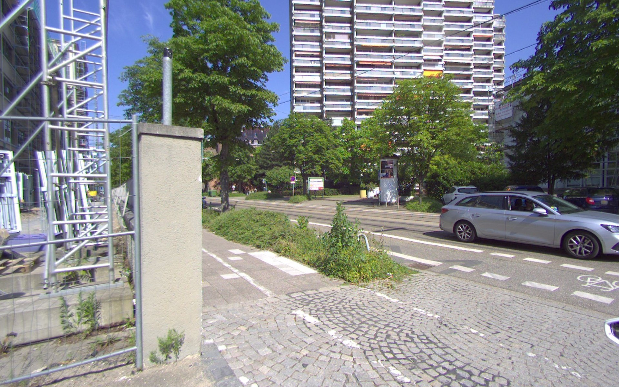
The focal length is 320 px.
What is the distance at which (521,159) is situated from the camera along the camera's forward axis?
72.5ft

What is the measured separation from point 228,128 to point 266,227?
6.03 meters

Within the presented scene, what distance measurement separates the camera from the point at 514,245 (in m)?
8.23

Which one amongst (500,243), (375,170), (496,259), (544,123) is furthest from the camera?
(375,170)

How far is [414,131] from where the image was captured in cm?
2383

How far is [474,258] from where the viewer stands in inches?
281

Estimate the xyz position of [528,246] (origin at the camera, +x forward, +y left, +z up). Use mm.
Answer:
(7697, -5262, -1183)

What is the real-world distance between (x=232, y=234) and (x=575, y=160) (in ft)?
73.3

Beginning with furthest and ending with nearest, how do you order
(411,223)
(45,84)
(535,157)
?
(535,157) → (411,223) → (45,84)

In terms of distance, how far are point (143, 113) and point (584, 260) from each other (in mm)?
26103

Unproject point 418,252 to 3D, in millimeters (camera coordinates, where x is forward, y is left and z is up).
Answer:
(8015, -2698, -1362)

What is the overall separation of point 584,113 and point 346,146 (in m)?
36.5

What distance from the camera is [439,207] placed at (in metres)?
9.88

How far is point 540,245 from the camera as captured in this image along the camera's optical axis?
24.9 ft

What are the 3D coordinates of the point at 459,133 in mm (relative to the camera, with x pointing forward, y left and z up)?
(22962, -10674, 4303)

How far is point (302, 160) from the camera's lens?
136 feet

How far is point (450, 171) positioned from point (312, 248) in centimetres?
2512

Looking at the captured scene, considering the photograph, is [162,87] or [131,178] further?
[162,87]

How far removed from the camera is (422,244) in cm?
896

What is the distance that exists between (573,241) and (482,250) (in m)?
1.91

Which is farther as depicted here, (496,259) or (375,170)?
(375,170)

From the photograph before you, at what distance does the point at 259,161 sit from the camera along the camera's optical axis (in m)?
64.3

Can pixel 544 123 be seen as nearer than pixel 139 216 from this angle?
No
